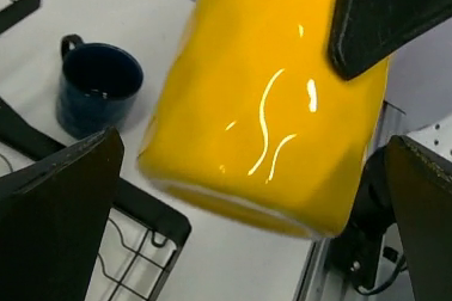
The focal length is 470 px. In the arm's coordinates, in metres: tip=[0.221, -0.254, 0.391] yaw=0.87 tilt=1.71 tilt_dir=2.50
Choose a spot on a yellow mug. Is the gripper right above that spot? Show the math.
Yellow mug: pixel (267, 114)
Going straight down, the gripper lands at: (252, 143)
Offset right in the image ~ 0.001 m
Offset up in the image ~ 0.006 m
Image right, in the arm's axes = (cos(yaw), sin(yaw)) = (cos(0.87), sin(0.87)) = (0.645, 0.764)
Image up, in the arm's axes = (-sin(yaw), cos(yaw)) = (-0.764, 0.645)
Move = offset right * image right + offset up * image up = 0.001 * (0.645, 0.764) + 0.006 * (-0.764, 0.645) = (-0.004, 0.005) m
Goal = tip + move = (0.221, -0.254) + (-0.004, 0.005) = (0.217, -0.249) m
Distance to move = sqrt((-0.004)**2 + 0.005**2) = 0.006 m
Lined up (within 0.02 m)? 0.006 < 0.02, so yes
